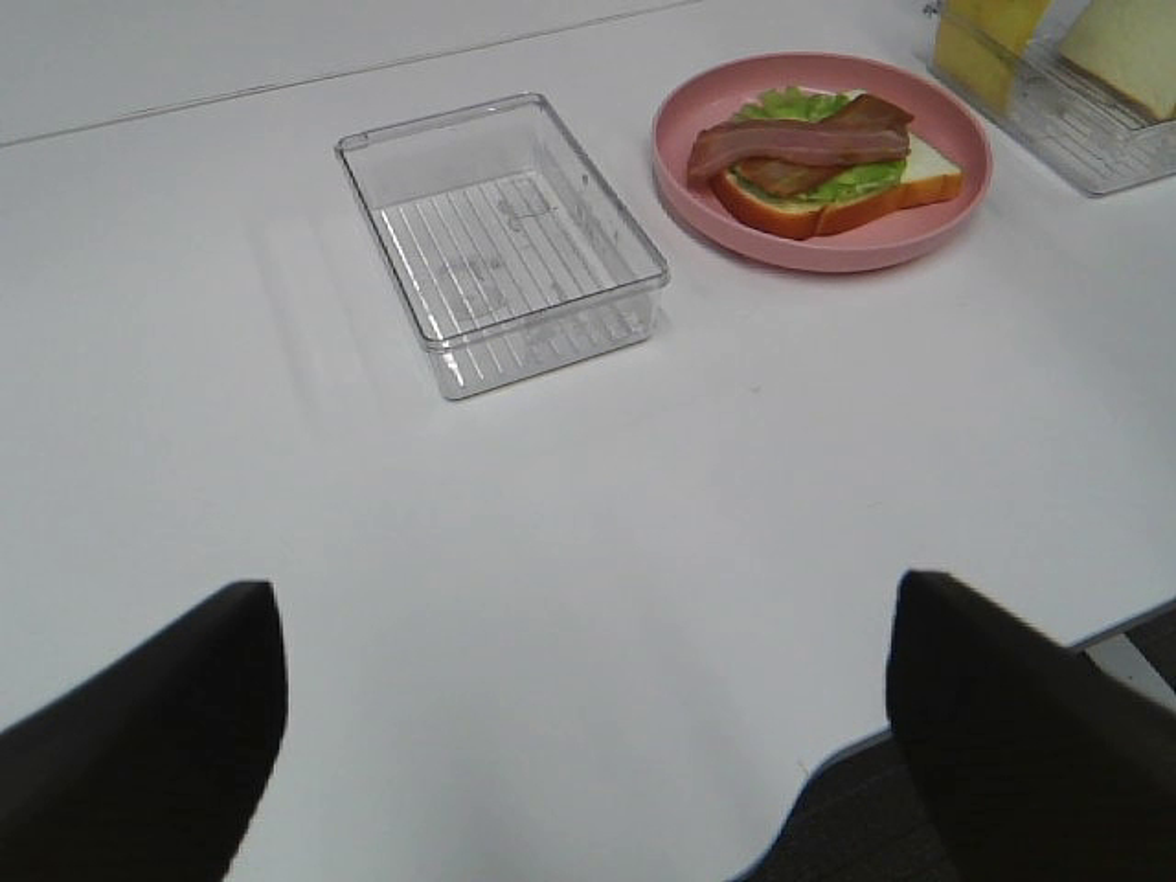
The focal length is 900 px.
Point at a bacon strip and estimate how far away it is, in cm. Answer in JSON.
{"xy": [868, 129], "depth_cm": 56.4}
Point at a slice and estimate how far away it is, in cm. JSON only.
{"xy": [932, 179], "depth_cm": 55.4}
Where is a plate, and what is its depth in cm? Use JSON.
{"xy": [901, 237], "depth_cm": 54.7}
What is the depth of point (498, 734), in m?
0.359
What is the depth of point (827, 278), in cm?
53.5
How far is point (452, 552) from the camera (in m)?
0.414
